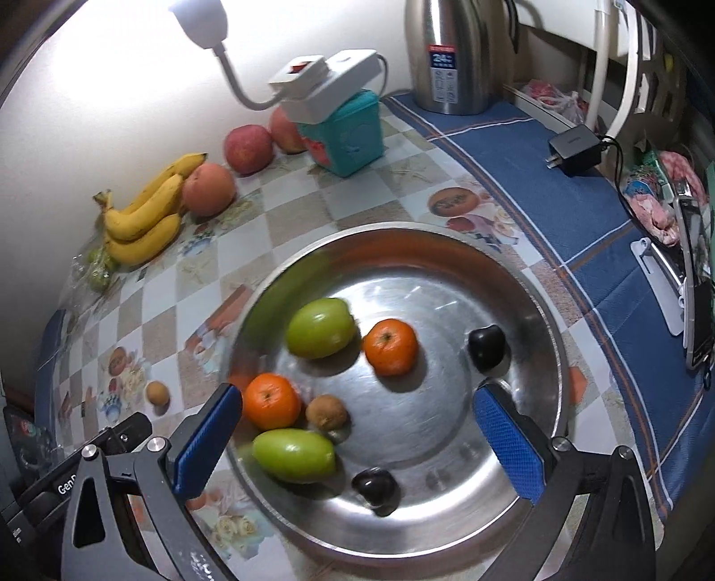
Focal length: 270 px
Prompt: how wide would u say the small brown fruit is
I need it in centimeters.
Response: 2.6cm

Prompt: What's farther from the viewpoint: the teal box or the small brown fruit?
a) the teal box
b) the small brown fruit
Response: a

